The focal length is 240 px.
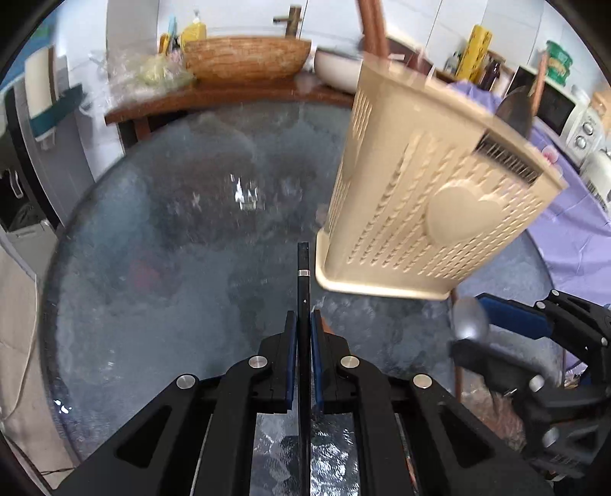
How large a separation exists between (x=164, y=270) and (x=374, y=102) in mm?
186

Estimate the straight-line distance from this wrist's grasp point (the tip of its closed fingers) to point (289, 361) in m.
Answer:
0.052

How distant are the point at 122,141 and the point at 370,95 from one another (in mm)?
781

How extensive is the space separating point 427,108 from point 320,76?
68.4cm

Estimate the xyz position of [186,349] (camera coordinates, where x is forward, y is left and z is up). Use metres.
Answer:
(0.138, 0.082, -0.064)

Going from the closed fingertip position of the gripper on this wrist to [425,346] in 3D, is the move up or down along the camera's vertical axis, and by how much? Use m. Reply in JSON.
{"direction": "down", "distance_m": 0.040}

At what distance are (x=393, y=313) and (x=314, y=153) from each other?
23.9 centimetres

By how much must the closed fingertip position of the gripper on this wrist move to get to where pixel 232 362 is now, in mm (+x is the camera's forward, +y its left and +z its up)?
(10, 48, -36)

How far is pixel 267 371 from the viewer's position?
2.86 inches

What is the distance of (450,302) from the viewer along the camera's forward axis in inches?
7.69

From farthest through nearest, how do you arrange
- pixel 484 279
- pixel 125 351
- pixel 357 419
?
1. pixel 484 279
2. pixel 125 351
3. pixel 357 419

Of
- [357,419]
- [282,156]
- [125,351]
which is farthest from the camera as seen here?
[282,156]

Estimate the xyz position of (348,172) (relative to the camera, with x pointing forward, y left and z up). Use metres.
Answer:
(0.121, -0.024, 0.046)

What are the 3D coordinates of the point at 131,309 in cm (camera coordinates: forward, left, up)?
(14.4, 13.6, -4.1)

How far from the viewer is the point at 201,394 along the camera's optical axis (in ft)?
0.203

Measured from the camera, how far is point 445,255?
139 millimetres

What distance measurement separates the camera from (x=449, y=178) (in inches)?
3.52

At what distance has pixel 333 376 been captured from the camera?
0.239ft

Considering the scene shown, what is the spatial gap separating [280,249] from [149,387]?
0.154 m

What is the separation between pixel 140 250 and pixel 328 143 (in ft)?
0.983

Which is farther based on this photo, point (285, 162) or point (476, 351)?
point (285, 162)

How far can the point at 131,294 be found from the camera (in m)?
0.151

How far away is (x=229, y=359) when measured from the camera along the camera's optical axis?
5.56 inches

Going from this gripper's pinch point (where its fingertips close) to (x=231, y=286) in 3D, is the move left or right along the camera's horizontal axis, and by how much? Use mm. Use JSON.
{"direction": "left", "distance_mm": 56}

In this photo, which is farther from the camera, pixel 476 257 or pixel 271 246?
pixel 271 246

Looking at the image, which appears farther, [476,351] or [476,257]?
[476,257]

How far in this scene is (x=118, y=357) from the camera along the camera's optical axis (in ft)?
0.394
